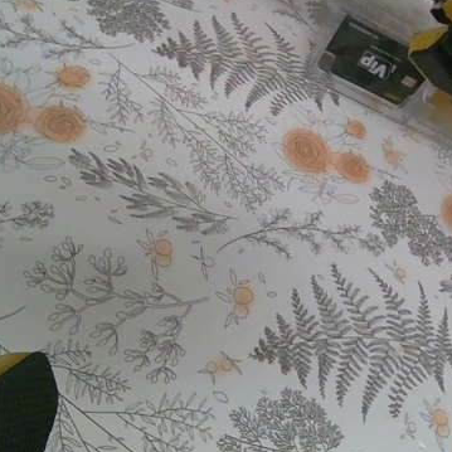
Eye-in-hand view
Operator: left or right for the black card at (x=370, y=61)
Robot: right
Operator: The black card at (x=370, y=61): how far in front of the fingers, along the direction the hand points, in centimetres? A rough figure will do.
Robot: about 35 centimetres
